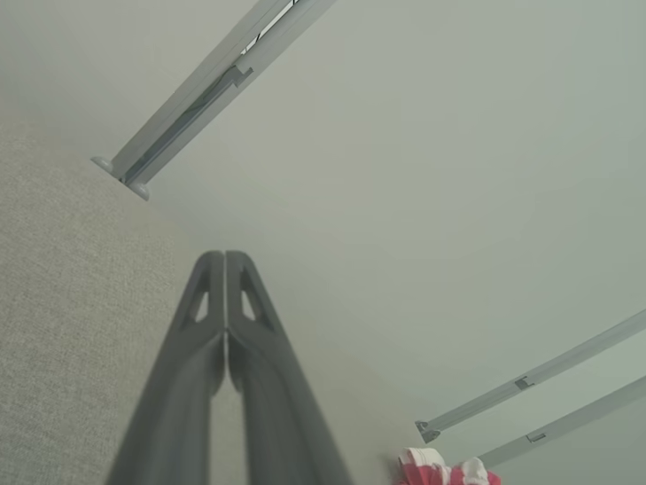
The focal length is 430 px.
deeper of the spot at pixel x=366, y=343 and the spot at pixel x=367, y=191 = The spot at pixel x=366, y=343.
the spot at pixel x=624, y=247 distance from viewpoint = 39.0 inches.
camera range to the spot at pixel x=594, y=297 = 41.5 inches.
